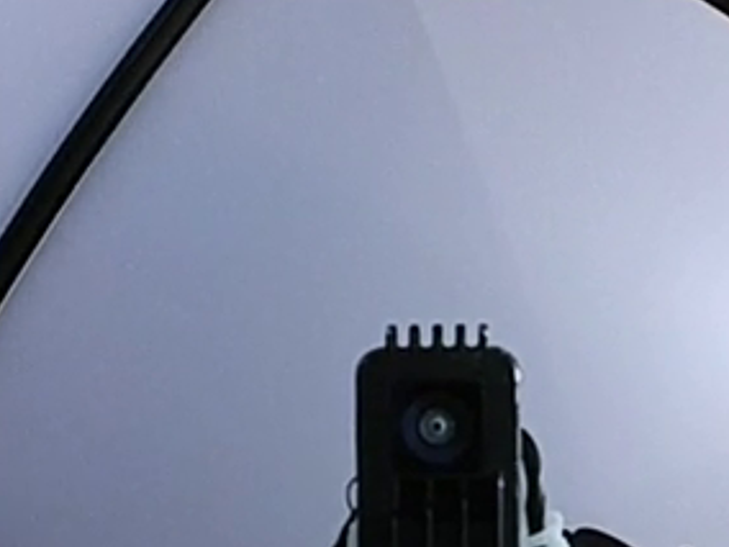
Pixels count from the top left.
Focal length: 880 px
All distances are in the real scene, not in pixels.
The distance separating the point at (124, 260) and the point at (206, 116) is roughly 17.5 cm.
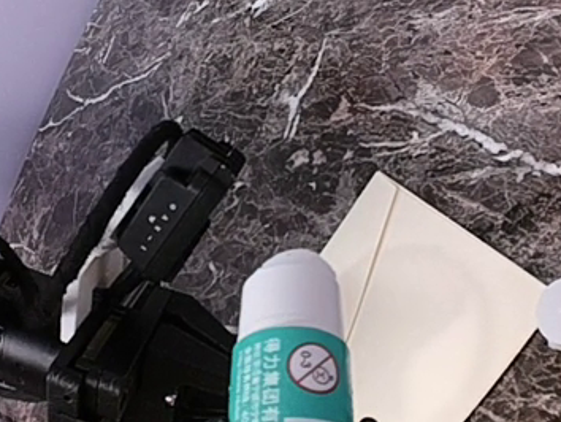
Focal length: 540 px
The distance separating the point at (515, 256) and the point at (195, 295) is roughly 19.1 cm.
